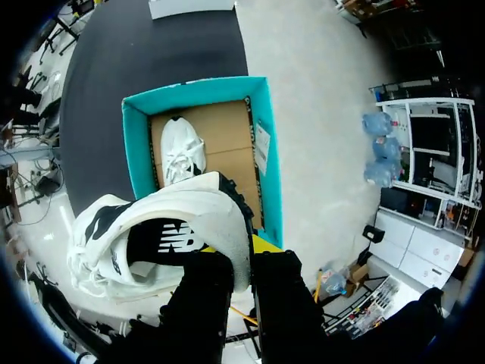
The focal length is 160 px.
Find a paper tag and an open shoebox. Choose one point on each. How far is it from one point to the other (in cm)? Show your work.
Paper tag: at (263, 148), depth ≈ 35.6 cm
Open shoebox: at (261, 129), depth ≈ 34.5 cm
Gap across the image ≈ 4.1 cm
Depth gap = 35.6 - 34.5 = 1.1 cm
Distance = √(gap across the image² + depth gap²) = √(4.1² + 1.1²) = 4.2 cm
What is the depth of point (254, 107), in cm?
36.5
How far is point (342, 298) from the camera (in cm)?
182.5
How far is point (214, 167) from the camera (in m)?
0.43
